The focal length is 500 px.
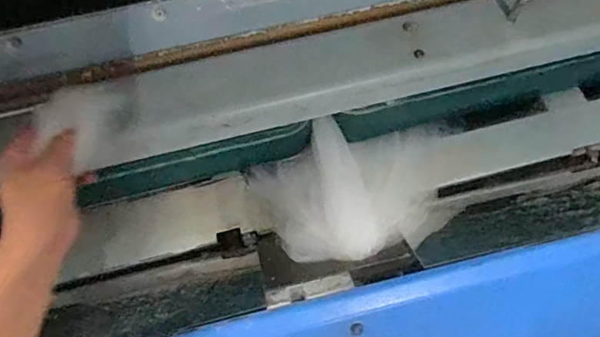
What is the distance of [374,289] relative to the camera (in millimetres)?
557

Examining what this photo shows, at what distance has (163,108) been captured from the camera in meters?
0.569

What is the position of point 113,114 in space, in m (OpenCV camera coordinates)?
(-0.170, -0.049, 0.461)

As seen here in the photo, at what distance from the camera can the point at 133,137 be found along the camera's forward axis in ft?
1.831

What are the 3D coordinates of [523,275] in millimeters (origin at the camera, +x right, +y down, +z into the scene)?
(249, 119, 555)

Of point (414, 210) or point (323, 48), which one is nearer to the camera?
point (323, 48)

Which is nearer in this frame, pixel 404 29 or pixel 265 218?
pixel 404 29

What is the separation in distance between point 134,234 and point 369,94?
361mm

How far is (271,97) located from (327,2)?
14.9 cm

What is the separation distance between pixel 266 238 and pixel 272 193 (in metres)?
0.062

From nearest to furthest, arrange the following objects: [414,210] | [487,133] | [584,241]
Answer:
[584,241]
[414,210]
[487,133]

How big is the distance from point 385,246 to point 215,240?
9.05 inches

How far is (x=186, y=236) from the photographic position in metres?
0.679

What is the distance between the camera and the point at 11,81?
0.602 m

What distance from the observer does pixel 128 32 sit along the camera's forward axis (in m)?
0.589

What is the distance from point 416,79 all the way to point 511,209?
209 mm

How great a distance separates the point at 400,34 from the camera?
594 millimetres

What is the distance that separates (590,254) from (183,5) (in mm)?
542

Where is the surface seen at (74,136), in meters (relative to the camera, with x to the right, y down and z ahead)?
(-0.197, -0.028, 0.441)

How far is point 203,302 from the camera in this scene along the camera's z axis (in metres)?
0.583

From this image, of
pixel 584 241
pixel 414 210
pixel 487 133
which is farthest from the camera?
pixel 487 133

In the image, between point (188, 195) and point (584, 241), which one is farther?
point (188, 195)

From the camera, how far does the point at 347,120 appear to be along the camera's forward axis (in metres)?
0.633
